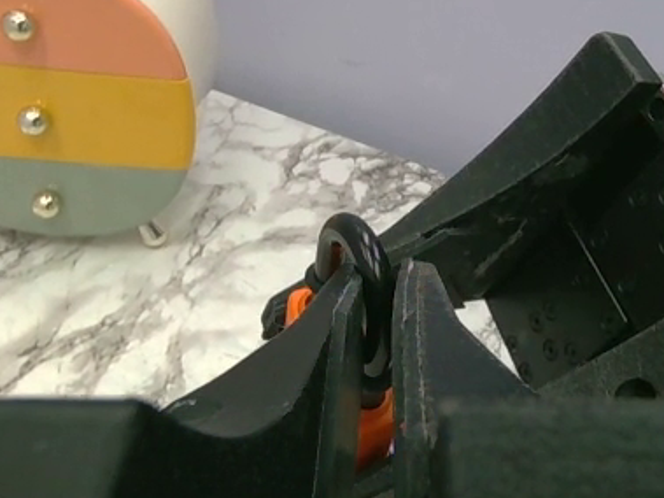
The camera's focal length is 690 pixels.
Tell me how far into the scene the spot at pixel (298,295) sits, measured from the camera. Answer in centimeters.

17.8 centimeters from the camera.

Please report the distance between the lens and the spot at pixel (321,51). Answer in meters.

About 0.839 meters.

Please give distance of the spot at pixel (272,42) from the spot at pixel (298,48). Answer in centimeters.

Approximately 3.8 centimeters.

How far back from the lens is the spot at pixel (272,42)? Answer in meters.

0.866 meters from the camera.

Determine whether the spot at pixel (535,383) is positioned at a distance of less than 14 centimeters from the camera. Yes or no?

no

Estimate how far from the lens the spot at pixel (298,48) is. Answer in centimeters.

Somewhere near 85.2 centimeters.

